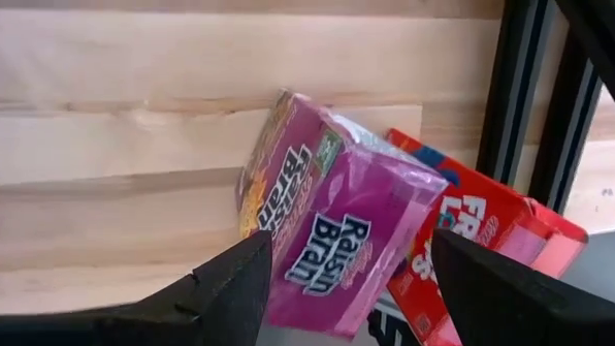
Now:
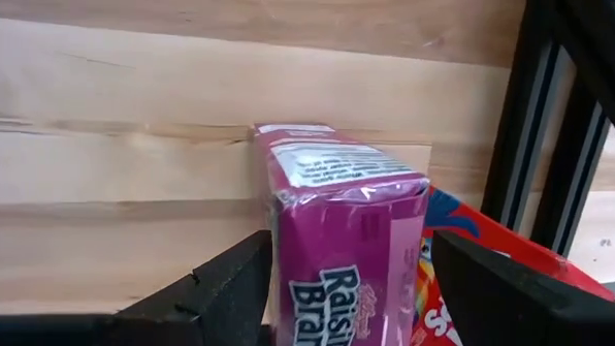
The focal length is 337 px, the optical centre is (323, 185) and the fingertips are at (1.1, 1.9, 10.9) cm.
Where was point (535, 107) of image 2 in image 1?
[524, 60]
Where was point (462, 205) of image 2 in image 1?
[449, 159]
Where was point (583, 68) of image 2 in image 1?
[576, 24]
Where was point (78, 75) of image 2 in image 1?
[77, 58]
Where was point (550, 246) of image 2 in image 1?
[546, 196]
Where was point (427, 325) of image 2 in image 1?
[414, 270]
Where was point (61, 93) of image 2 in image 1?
[61, 76]
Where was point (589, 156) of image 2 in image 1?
[583, 110]
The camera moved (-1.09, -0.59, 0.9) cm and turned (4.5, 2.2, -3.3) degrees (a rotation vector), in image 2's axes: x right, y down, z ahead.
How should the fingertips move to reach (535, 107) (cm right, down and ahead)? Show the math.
Match in image 1: (524, 60)
Lens distortion: small
Without the rotation = (524, 60) rotated by (-4.5, -2.2, 3.3) degrees = (508, 102)
Shift in x = 508 - 535 = -27 px
Pixels from centre = 508 - 323 = 185 px
Depth = (focal length × move right - pixels from centre × move ahead) / shift = (337 × (-1.09) - 185 × 0.9) / (-27) = (-367.33 - 166.5) / (-27) = -533.83 / (-27) = 19.8 cm
Right of the camera = (x - centre x) × depth / focal length = (535 - 323) × 19.8 / 337 = 12.5 cm
Down from the camera = (y - centre y) × depth / focal length = (107 - 185) × 19.8 / 337 = -4.6 cm
From the fingertips = (right, down, depth) - fingertips = (12.5, -4.6, 19.8) - (1.1, 1.9, 10.9) = (11.4, -6.5, 8.9) cm
Would closing now pinch that exact spot? no
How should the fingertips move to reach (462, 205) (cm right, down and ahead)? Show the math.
Match in image 1: (449, 159)
Lens distortion: small
Without the rotation = (449, 159) rotated by (-4.5, -2.2, 3.3) degrees = (435, 192)
Shift in x = 435 - 462 = -27 px
Pixels from centre = 435 - 323 = 112 px
Depth = (focal length × move right - pixels from centre × move ahead) / shift = (337 × (-1.09) - 112 × 0.9) / (-27) = (-367.33 - 100.8) / (-27) = -468.13 / (-27) = 17.3 cm
Right of the camera = (x - centre x) × depth / focal length = (462 - 323) × 17.3 / 337 = 7.1 cm
Down from the camera = (y - centre y) × depth / focal length = (205 - 185) × 17.3 / 337 = 1.0 cm
From the fingertips = (right, down, depth) - fingertips = (7.1, 1.0, 17.3) - (1.1, 1.9, 10.9) = (6.0, -0.9, 6.4) cm
Would closing now pinch that exact spot? no
